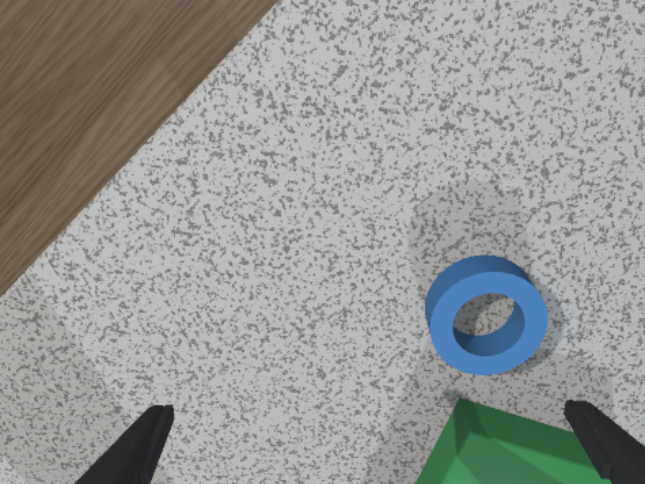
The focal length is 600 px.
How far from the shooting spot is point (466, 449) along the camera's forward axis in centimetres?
27.7

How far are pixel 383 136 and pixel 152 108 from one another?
2.541ft

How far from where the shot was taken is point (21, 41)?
0.93m

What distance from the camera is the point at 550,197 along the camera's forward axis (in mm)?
260

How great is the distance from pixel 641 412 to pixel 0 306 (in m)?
0.32

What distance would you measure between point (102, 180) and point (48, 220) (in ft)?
0.41

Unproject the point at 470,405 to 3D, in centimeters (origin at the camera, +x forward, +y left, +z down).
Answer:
(29.4, -7.4, 8.2)

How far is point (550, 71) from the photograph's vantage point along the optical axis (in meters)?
0.24

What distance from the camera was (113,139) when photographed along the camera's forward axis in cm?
97.3

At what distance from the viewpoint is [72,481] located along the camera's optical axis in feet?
1.08

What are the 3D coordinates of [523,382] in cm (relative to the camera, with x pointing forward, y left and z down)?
(29.4, -10.1, 7.1)

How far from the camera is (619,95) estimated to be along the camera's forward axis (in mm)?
244

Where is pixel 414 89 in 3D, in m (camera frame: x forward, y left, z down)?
(0.246, -0.038, -0.062)

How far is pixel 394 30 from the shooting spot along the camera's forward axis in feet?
0.78

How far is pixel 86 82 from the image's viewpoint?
94.3 centimetres
